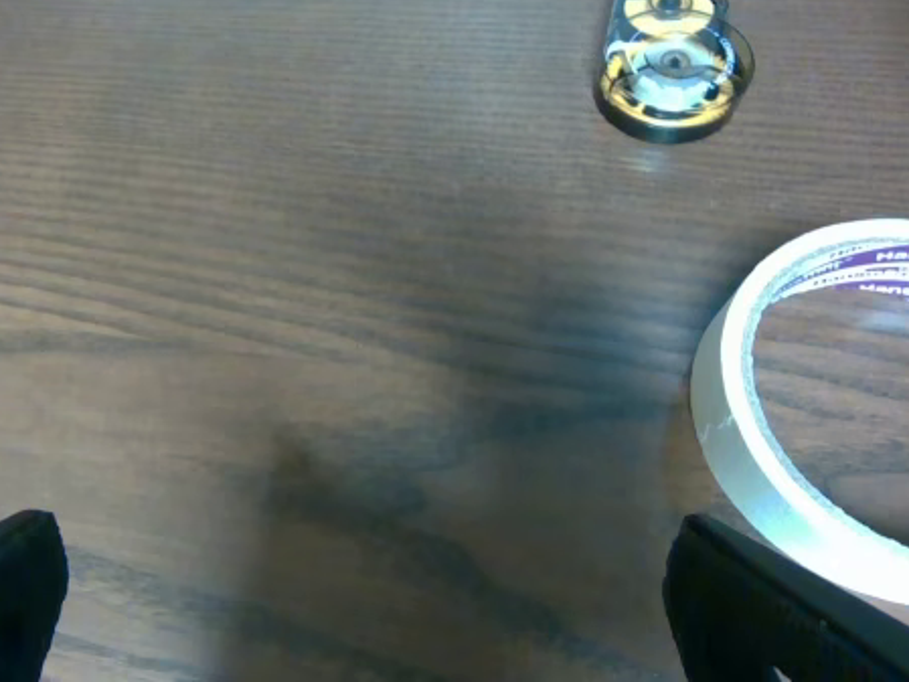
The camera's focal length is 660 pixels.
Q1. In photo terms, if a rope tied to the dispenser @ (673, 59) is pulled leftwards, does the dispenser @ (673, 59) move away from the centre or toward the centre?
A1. toward the centre

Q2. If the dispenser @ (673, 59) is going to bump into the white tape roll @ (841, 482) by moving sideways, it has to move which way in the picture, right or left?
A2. right

